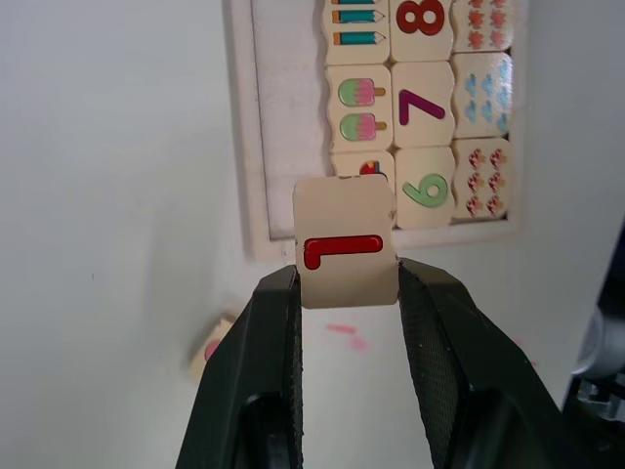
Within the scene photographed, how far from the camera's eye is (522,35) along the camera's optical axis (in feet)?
0.554

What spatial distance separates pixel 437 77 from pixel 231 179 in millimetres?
99

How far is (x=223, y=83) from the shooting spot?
6.12 inches

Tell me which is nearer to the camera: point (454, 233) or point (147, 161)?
point (147, 161)

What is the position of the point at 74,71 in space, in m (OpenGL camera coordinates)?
(-0.092, 0.063, -0.147)

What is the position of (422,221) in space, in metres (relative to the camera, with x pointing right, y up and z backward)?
(0.050, 0.005, -0.175)

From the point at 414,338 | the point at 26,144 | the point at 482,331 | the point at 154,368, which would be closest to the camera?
the point at 482,331

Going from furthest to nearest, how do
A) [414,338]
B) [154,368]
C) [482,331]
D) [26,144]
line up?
[154,368] → [26,144] → [414,338] → [482,331]

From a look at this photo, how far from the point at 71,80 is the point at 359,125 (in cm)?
11.6

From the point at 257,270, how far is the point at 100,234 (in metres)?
0.067

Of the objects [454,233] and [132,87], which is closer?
[132,87]

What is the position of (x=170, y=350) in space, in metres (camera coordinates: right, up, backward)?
(-0.064, -0.053, -0.173)

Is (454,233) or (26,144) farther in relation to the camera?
(454,233)

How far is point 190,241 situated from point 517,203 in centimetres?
15.3

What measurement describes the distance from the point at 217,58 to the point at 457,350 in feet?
0.464

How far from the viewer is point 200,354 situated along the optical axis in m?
0.172

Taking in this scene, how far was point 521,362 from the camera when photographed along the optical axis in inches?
2.43

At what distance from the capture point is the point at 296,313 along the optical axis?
0.081 metres

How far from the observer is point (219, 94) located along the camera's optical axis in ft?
0.512

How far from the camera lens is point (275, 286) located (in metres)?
0.083

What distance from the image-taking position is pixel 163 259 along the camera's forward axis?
0.165 m

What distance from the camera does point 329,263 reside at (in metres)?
0.098

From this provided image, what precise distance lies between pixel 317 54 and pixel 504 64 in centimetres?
8.3
